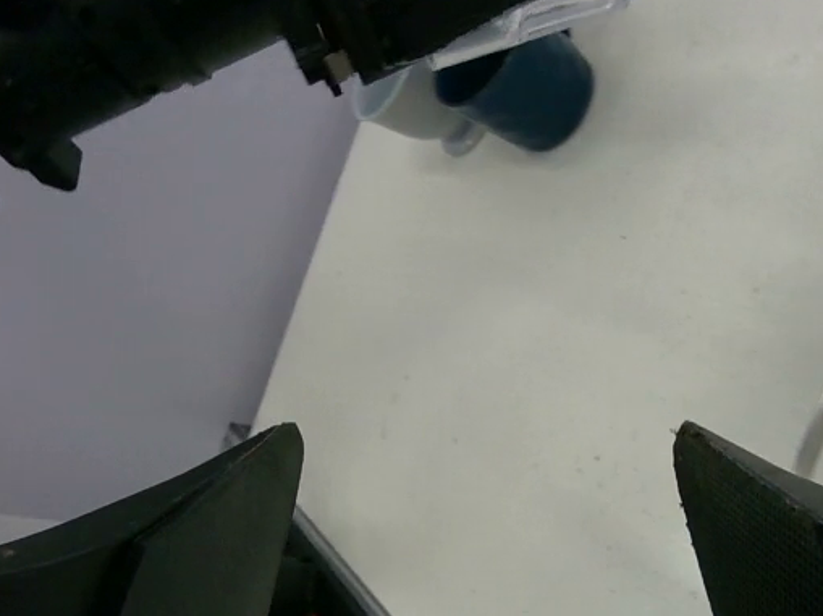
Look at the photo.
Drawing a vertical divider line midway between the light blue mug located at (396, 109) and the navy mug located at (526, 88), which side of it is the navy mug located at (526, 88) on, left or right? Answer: right
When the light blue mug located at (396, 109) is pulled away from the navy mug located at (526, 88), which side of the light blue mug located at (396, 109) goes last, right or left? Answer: right
